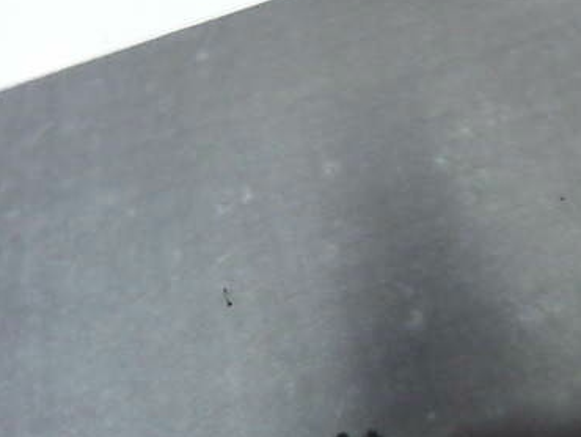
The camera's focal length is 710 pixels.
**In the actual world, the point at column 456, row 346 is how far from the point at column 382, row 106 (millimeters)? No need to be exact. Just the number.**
220

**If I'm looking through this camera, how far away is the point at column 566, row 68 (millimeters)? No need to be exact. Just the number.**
548

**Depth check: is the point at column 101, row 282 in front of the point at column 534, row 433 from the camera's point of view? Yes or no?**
No.

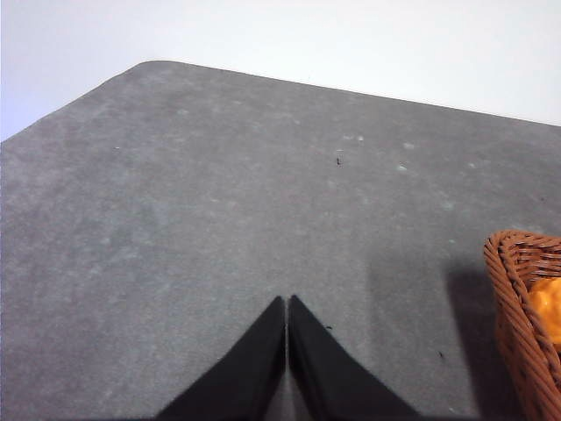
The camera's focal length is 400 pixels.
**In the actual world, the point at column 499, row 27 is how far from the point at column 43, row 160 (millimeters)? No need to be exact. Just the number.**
684

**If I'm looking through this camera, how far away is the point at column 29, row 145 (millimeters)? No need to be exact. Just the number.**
417

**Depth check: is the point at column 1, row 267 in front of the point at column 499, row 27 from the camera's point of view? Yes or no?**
Yes.

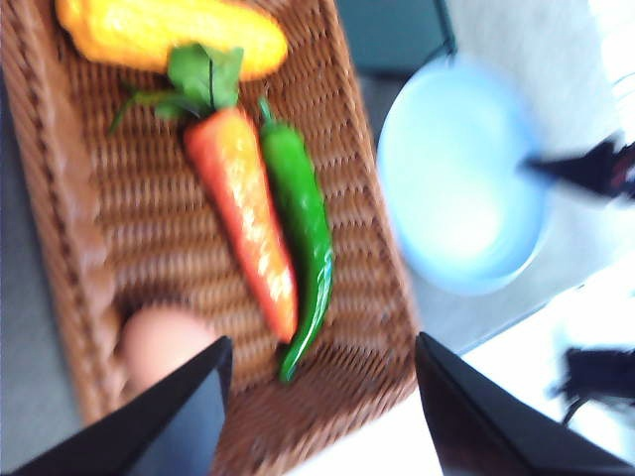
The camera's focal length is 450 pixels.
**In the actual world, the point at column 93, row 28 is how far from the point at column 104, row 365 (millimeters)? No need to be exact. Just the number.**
156

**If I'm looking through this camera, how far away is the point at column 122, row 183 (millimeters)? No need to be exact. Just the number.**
250

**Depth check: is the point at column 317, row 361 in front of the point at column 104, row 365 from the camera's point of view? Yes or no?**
No.

